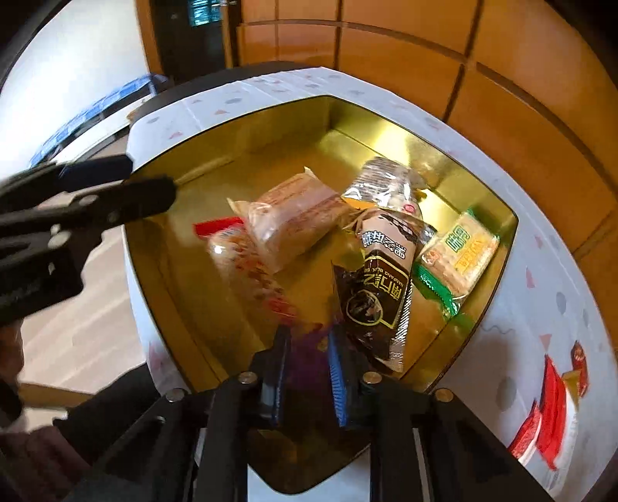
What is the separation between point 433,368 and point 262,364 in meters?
0.088

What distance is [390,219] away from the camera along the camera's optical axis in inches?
6.44

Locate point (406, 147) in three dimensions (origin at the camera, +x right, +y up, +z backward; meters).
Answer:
(0.111, 0.136, -0.223)

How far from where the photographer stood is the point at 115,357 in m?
0.611

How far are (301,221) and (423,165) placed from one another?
0.534ft

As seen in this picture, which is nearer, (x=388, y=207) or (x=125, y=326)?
(x=388, y=207)

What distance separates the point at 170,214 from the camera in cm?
20.5

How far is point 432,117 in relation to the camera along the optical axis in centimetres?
35.0

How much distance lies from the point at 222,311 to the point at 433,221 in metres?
0.207

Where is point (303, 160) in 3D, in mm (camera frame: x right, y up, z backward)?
(-4, 124, -251)

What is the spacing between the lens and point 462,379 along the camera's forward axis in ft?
0.454

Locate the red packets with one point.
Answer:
(548, 417)

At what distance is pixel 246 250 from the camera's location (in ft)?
0.513

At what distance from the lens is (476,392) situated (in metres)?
0.133

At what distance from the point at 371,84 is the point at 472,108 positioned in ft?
0.837

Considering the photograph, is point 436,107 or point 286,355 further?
point 436,107

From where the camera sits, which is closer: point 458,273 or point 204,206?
point 458,273

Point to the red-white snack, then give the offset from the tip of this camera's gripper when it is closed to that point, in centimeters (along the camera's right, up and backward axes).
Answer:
(247,262), offset (-4.0, 4.1, -2.2)

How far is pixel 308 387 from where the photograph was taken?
12.0 centimetres
